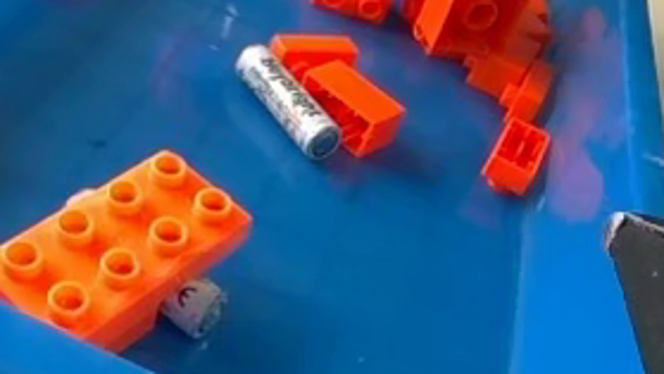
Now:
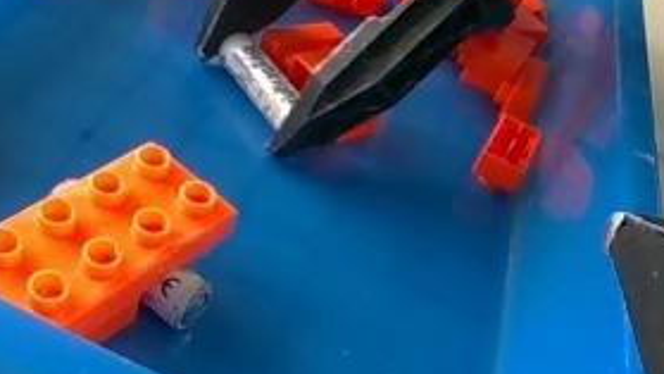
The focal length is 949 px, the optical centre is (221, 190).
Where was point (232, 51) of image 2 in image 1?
[249, 64]
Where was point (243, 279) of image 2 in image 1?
[258, 287]
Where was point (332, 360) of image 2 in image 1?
[347, 367]
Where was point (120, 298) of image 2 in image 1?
[138, 309]
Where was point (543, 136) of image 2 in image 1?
[552, 139]
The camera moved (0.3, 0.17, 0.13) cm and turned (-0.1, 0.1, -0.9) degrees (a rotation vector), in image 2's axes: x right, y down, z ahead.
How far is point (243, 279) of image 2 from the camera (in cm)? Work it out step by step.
Same point in image 1: (258, 287)
Lens distortion: small
Without the rotation = (258, 287) rotated by (0.1, -0.1, 0.9) degrees = (255, 286)
Disparity in x = 255 - 243 = 12 px
Pixels from centre = 255 - 221 = 34 px
Depth = (focal length × move right - pixels from centre × move ahead) / disparity = (949 × 0.3 - 34 × 0.13) / 12 = (284.7 - 4.42) / 12 = 280.28 / 12 = 23.4 cm
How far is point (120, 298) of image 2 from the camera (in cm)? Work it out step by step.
Same point in image 1: (138, 309)
Lens distortion: small
Without the rotation = (138, 309) rotated by (0.1, -0.1, 0.9) degrees = (135, 306)
Disparity in x = 135 - 120 = 15 px
Pixels from centre = 135 - 221 = -86 px
Depth = (focal length × move right - pixels from centre × move ahead) / disparity = (949 × 0.3 - (-86) × 0.13) / 15 = (284.7 - (-11.18)) / 15 = 295.88 / 15 = 19.7 cm
